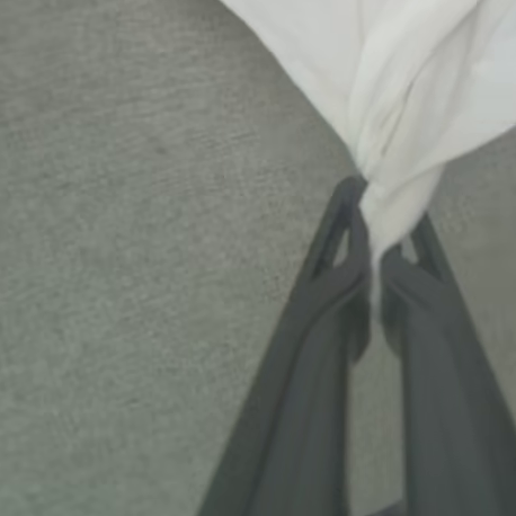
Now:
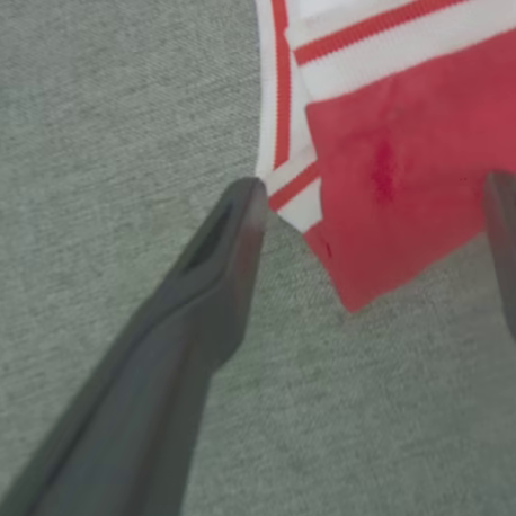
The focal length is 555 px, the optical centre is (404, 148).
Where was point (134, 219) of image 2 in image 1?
[53, 2]
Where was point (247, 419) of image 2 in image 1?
[128, 123]
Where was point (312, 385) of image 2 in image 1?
[174, 101]
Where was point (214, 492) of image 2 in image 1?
[102, 171]
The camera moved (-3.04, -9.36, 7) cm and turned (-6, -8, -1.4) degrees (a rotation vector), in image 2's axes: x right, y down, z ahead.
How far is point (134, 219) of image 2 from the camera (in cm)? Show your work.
Match in image 1: (53, 2)
Lens distortion: too large to triangulate
Depth ~ 13.5 cm
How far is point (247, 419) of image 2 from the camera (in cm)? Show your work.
Match in image 1: (128, 123)
Lens distortion: small
With the camera's turn undone = (128, 123) rotated by (6, 8, 1.4) degrees = (218, 62)
Disparity in y = 62 - 419 = -357 px
Pixels from centre = 62 - 148 = -86 px
Depth = (focal length * move down - pixels from centre * move ahead) / disparity = (555 * (-9.36) - (-86) * 7) / (-357) = (-5194.8 - (-602)) / (-357) = -4592.8 / (-357) = 12.9 cm
